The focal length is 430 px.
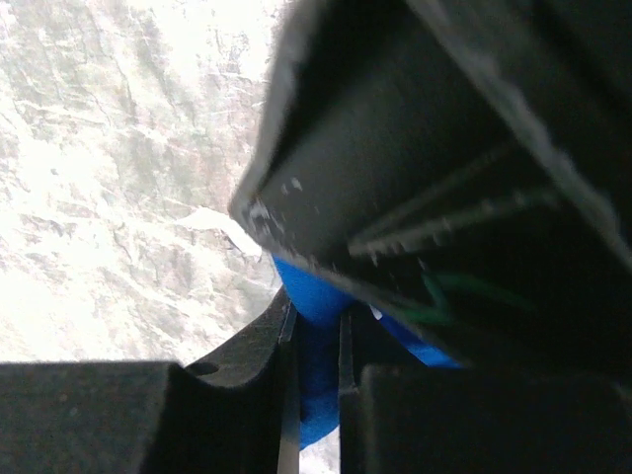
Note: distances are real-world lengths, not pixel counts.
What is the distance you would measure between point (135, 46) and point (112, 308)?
105mm

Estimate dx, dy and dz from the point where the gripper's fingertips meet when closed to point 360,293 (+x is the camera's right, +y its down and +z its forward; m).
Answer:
(0.005, -0.007, -0.068)

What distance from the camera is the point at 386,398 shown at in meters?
0.032

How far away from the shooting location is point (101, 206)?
0.545ft

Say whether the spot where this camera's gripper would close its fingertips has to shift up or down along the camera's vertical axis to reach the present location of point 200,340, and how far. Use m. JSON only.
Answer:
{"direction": "down", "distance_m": 0.025}

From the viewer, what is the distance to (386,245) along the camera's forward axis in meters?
0.068

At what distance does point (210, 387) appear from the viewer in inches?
1.71

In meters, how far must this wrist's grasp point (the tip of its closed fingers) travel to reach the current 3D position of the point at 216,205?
0.049

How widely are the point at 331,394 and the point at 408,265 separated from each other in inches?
2.59

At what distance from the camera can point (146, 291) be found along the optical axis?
17.8cm

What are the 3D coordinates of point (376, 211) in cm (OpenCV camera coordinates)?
(0.9, -0.4, 6.4)

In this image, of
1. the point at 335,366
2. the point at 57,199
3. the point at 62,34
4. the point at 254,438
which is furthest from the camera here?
the point at 57,199

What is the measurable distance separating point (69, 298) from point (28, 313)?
2.5 centimetres

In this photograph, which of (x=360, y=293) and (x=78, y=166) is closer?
(x=360, y=293)

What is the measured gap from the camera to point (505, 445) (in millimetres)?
29

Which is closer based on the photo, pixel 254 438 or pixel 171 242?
pixel 254 438

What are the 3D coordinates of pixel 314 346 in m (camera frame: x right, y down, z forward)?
(0.000, 0.029, 0.114)

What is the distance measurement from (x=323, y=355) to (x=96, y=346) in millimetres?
129

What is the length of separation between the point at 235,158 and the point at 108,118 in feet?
0.152

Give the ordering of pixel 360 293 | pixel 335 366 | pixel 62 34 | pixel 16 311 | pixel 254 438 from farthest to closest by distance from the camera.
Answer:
pixel 16 311, pixel 62 34, pixel 335 366, pixel 360 293, pixel 254 438

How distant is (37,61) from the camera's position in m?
0.148

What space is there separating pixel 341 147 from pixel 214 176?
0.329 feet

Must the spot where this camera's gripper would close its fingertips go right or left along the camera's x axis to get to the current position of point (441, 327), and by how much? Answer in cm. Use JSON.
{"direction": "right", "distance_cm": 1.8}

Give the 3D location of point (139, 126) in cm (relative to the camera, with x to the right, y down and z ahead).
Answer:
(-6.0, -3.8, 15.0)

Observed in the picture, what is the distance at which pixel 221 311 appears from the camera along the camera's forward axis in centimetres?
17.5

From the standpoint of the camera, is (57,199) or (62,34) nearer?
(62,34)

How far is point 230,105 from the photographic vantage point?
14.1 cm
